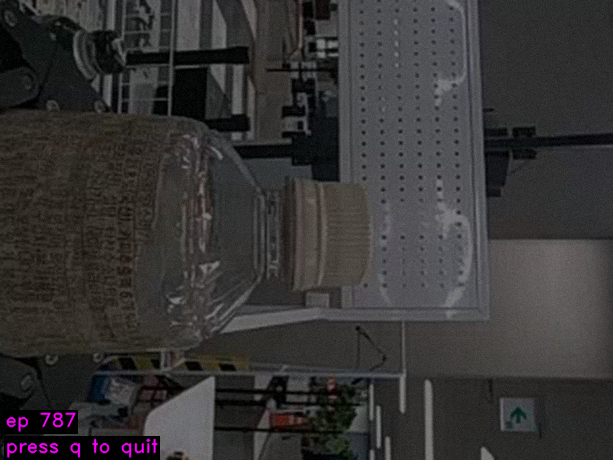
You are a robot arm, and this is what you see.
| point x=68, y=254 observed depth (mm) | 80 |
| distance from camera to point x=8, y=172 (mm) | 81 |
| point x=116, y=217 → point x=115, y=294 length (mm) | 18 |
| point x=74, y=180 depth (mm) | 82 |
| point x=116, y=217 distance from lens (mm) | 81 |
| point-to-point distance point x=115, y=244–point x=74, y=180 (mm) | 16 |
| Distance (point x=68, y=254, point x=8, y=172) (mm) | 21 |
